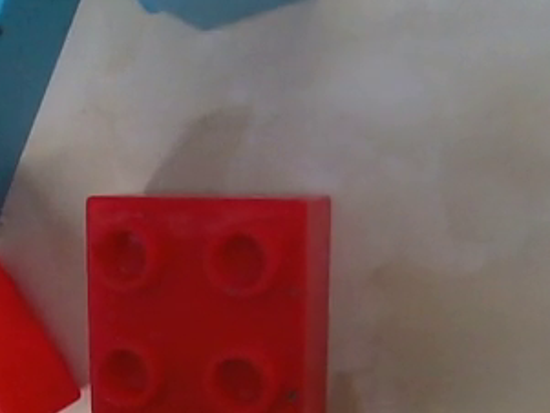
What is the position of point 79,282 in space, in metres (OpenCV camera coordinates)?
(-0.034, 0.013, 0.122)

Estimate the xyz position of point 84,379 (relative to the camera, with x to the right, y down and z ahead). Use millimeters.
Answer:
(-33, 30, 122)

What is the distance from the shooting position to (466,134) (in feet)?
0.347

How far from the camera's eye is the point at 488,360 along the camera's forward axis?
10.6 cm

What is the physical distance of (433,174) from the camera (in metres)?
0.107

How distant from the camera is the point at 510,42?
0.341 ft

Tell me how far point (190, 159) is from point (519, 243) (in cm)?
5.2

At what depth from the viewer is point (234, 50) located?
0.113 metres

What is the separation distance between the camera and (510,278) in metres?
0.105

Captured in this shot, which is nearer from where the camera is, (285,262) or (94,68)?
(285,262)

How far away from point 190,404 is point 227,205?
0.092 ft

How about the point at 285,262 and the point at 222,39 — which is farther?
the point at 222,39

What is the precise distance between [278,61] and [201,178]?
22mm

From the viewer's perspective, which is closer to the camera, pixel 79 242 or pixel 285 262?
pixel 285 262

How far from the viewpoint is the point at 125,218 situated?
0.095 meters

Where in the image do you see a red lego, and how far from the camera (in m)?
(209, 404), 0.095 m

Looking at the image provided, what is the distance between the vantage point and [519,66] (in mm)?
104

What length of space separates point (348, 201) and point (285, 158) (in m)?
0.012
